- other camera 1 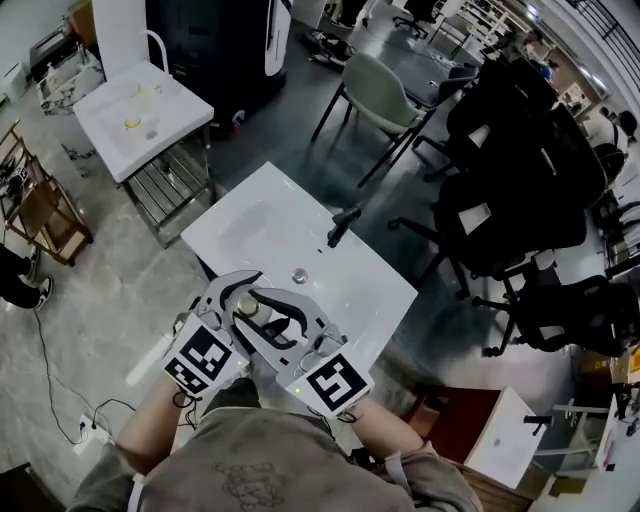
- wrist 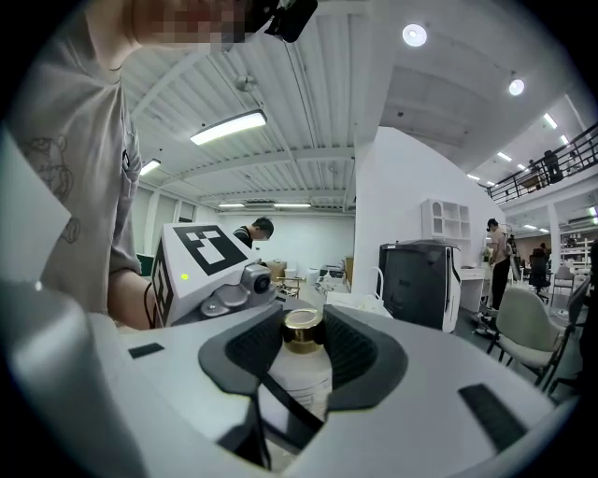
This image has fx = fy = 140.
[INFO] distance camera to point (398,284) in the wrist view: 1.08 m
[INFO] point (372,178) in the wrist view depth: 1.53 m
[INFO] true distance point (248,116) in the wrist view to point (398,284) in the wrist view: 2.21 m
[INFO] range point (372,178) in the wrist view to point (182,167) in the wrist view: 4.00 m
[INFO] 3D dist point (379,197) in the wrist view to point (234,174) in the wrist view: 3.19 m
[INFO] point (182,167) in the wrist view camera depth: 2.61 m
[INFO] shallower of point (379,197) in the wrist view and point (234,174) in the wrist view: point (379,197) in the wrist view
